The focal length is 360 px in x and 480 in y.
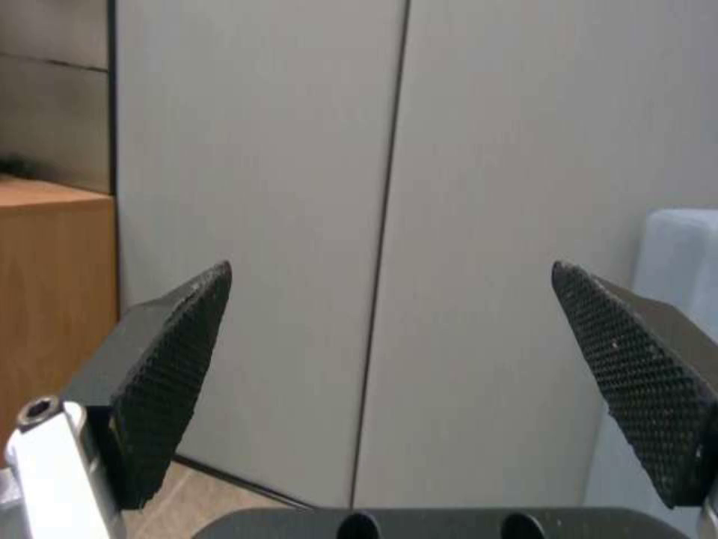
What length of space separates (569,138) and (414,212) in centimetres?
24.7

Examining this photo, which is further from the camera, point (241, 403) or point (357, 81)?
point (241, 403)

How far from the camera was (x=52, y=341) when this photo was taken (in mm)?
668

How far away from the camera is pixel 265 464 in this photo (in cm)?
78.1

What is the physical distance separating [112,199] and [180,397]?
823 millimetres

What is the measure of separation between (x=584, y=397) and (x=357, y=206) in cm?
45.1

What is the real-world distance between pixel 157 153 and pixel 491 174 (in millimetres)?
630

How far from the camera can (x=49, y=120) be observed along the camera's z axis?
768 mm

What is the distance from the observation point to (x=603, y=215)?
55.1cm

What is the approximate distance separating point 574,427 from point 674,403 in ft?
2.105

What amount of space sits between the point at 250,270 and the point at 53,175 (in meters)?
0.482

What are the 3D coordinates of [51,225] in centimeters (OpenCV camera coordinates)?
(-54.3, -5.6, 64.2)

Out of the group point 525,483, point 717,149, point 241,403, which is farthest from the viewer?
point 241,403

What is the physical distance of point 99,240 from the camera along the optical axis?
735mm

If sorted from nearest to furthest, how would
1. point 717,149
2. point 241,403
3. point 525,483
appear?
point 717,149
point 525,483
point 241,403

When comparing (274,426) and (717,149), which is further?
(274,426)

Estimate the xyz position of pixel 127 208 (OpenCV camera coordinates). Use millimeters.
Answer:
(-481, -93, 756)

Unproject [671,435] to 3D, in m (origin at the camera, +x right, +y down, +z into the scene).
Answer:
(0.067, 0.027, 0.077)

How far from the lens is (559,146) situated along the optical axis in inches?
21.66

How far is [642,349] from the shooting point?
8.4cm

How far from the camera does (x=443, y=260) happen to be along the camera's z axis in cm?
62.0

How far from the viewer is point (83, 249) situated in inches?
27.75

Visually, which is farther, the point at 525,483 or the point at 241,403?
the point at 241,403
